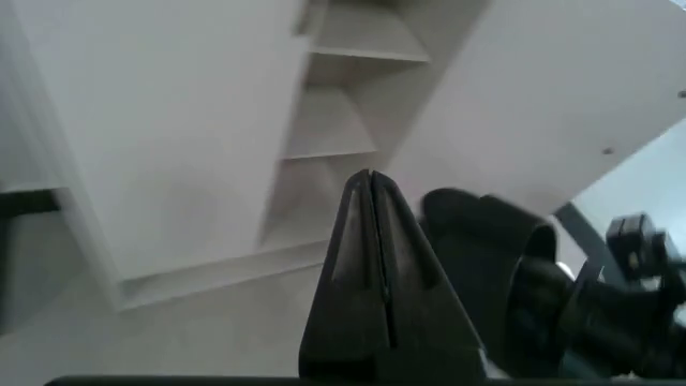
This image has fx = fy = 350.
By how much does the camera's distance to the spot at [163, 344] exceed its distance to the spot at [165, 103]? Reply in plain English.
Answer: About 374 mm further away.
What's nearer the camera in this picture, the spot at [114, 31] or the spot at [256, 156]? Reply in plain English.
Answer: The spot at [114, 31] is nearer the lens.
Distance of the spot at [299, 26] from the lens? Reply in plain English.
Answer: The camera is 300 mm from the spot at [299, 26].
